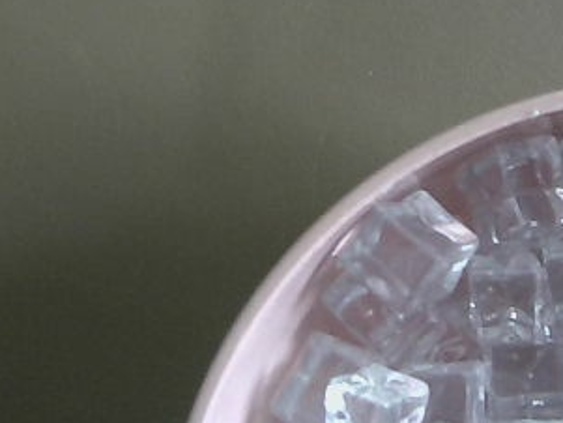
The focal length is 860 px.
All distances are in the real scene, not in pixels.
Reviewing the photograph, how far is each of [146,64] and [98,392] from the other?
0.103 m

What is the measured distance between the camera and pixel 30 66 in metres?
0.272

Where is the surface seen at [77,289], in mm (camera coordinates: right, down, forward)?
(-62, 23, 283)

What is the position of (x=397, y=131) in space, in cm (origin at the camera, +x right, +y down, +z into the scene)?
(3.6, -2.4, 26.6)

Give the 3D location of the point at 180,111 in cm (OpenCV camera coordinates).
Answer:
(-3.1, -3.1, 27.0)

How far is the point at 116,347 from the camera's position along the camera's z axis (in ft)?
0.933

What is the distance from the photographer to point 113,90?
27.1 cm

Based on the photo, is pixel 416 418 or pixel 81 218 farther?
pixel 81 218

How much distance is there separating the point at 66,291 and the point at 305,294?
9.4 cm

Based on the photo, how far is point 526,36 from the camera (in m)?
0.256

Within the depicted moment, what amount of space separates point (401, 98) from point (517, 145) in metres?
0.062

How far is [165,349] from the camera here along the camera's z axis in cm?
28.3

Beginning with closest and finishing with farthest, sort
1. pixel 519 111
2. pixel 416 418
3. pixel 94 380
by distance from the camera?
pixel 519 111 < pixel 416 418 < pixel 94 380

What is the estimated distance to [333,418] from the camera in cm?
21.5

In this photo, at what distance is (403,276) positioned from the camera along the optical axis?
20.9 centimetres

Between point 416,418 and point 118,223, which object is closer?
point 416,418

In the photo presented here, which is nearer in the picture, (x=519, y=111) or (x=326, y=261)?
(x=519, y=111)

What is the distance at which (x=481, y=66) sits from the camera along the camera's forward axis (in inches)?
10.22

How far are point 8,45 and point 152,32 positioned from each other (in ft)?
0.142

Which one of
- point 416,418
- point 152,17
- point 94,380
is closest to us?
point 416,418

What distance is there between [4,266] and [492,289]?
0.504 feet

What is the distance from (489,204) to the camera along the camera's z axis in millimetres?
214
